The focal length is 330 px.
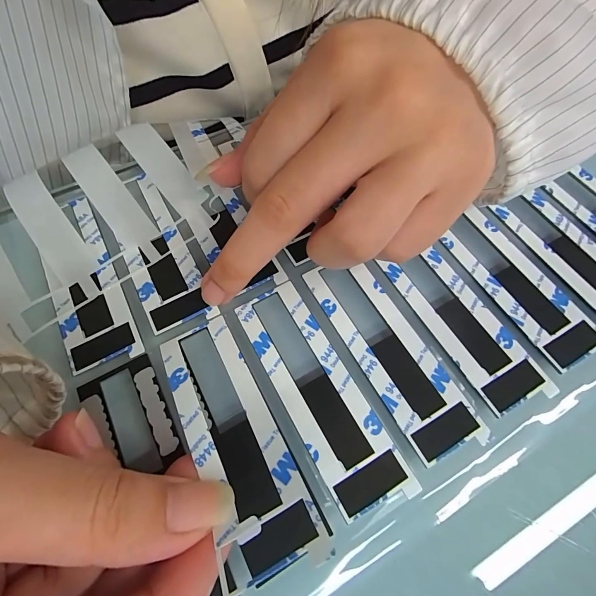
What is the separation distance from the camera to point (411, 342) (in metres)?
0.132

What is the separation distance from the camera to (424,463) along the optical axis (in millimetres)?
114

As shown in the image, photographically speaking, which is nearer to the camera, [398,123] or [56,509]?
[56,509]

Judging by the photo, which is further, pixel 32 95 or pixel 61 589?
pixel 32 95

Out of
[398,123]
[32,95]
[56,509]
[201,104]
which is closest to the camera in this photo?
[56,509]

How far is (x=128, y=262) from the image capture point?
0.487 feet

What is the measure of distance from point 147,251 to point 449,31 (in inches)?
5.54

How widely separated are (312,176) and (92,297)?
107mm

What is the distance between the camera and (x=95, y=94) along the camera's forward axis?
16.5 centimetres

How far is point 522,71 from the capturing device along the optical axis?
0.106 metres

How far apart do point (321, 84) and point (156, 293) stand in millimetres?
102

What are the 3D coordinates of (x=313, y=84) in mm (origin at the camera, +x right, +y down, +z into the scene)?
(5, -65, 101)

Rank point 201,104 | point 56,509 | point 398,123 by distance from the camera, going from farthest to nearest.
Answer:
point 201,104
point 398,123
point 56,509

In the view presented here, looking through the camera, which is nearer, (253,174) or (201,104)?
(253,174)

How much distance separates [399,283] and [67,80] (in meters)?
0.184

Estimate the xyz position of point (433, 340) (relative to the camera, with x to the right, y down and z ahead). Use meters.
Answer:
(0.055, 0.017, 0.133)

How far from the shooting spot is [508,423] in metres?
0.118

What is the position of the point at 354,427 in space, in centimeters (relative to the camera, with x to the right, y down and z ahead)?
(2.1, 4.7, 11.9)

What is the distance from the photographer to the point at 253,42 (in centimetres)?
18.7

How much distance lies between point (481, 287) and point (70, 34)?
0.212 metres

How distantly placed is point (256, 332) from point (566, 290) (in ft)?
0.437

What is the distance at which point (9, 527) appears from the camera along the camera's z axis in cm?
6.7

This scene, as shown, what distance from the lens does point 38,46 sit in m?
0.145
